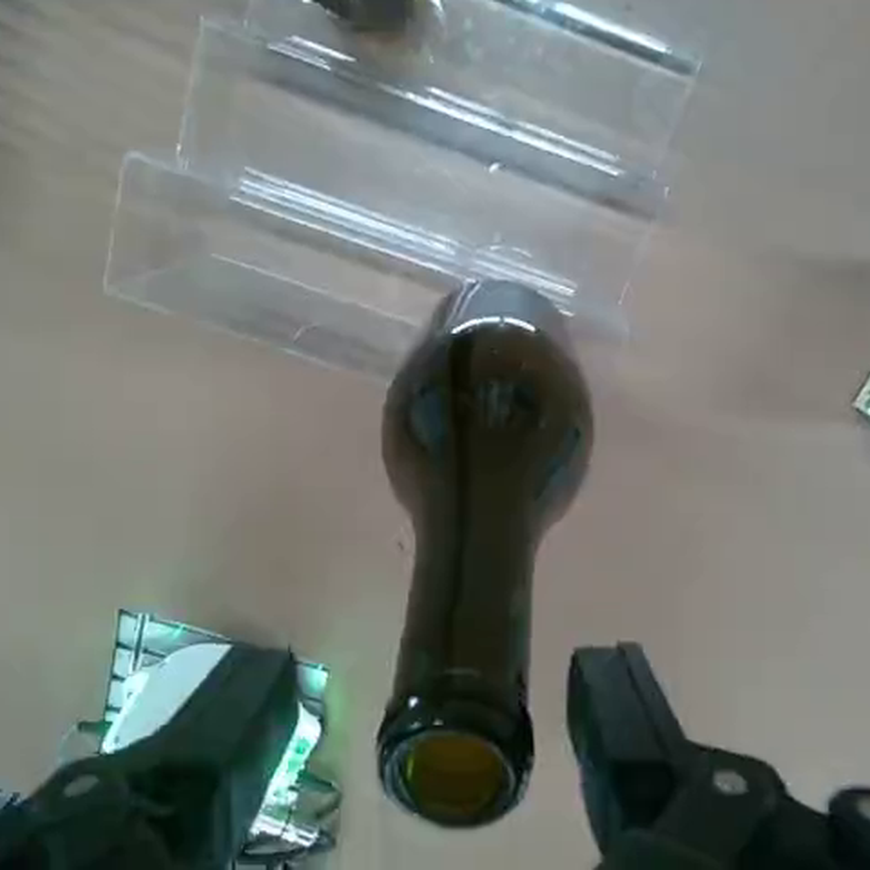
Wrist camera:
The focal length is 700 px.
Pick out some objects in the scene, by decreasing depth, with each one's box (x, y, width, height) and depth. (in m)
1. clear acrylic display stand: [105, 0, 593, 377], 0.504 m
2. brown glass bottle: [377, 281, 216, 545], 0.223 m

